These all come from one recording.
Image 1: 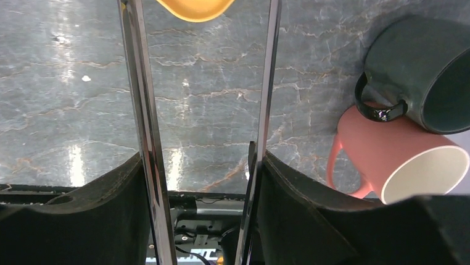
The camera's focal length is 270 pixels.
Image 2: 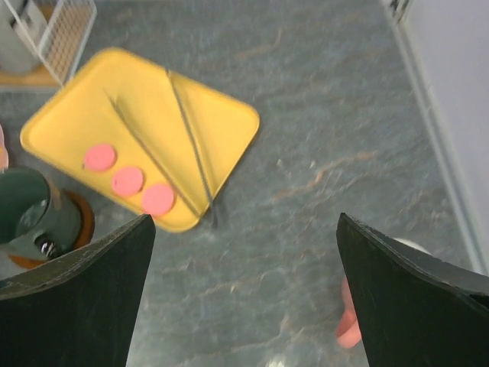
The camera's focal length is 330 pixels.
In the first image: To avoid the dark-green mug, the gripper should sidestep left.
